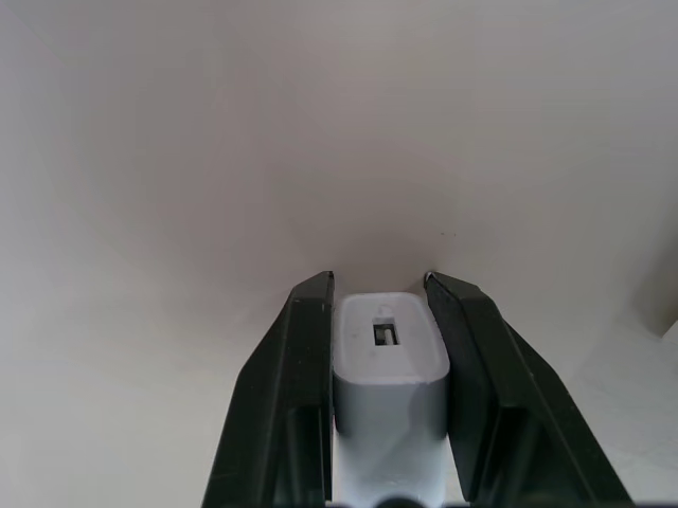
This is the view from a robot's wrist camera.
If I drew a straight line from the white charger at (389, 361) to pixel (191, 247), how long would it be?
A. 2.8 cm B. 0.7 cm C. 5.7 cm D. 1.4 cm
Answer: C.
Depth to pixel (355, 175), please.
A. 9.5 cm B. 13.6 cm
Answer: A.
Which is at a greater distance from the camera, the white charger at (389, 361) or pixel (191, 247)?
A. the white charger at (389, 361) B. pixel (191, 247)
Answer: B.
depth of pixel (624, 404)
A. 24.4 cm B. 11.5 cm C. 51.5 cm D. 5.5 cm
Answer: B.
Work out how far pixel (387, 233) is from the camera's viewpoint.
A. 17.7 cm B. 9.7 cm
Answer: B.
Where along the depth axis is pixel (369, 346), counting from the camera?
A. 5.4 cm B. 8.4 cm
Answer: B.
